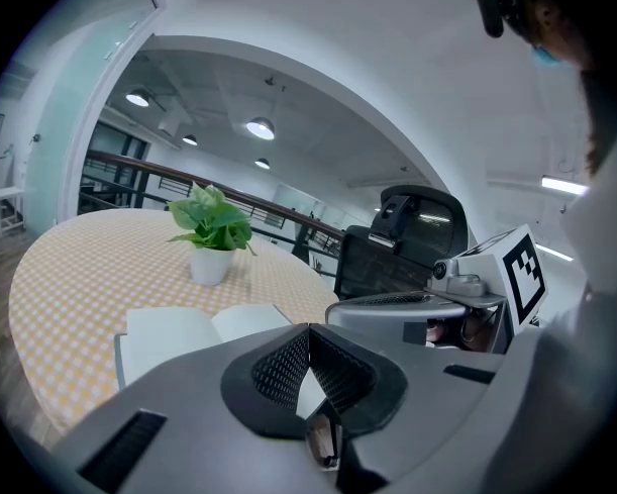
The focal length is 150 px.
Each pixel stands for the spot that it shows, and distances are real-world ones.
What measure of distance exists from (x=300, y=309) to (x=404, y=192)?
411mm

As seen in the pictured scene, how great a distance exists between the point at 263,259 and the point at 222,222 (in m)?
0.358

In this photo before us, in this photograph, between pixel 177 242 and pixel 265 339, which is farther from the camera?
pixel 177 242

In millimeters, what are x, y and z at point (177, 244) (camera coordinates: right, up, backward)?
(-417, 7, -398)

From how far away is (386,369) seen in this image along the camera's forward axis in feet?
0.153

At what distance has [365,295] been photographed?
18.80 inches

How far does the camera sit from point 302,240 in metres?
1.209

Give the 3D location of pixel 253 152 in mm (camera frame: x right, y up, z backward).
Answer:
(-1717, 3007, -4228)

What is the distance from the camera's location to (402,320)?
91 mm

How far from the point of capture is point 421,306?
95 mm

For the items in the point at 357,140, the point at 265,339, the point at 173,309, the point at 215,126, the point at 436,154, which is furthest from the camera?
the point at 215,126

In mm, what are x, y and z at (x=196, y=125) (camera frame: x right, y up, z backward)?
(-3501, 3812, -3380)

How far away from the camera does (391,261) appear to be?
1.216 ft

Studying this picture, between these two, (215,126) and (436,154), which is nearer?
(436,154)

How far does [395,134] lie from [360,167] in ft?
9.283

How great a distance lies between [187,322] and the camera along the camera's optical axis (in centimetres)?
18.6

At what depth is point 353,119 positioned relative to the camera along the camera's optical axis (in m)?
2.260

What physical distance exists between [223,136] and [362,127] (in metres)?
4.085

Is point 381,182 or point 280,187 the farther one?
point 280,187

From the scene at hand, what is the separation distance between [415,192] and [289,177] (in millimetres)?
5008

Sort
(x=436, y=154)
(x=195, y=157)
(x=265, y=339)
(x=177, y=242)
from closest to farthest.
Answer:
1. (x=265, y=339)
2. (x=177, y=242)
3. (x=436, y=154)
4. (x=195, y=157)

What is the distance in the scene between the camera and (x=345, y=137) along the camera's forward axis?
9.380 feet

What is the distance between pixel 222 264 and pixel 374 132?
333.2 centimetres
